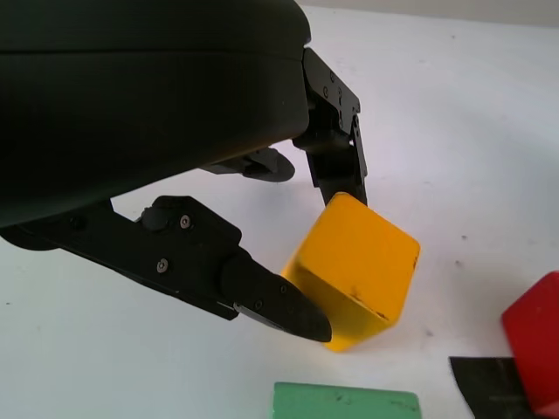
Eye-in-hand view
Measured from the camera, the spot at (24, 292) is 18 centimetres away.
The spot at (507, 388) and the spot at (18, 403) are 22 centimetres apart.
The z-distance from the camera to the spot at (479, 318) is 19 centimetres.
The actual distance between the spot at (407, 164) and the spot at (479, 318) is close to 13 centimetres.
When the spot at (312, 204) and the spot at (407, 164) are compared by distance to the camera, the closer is the spot at (312, 204).
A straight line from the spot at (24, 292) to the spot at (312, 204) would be 17 centimetres long.
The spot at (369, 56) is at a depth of 42 centimetres.
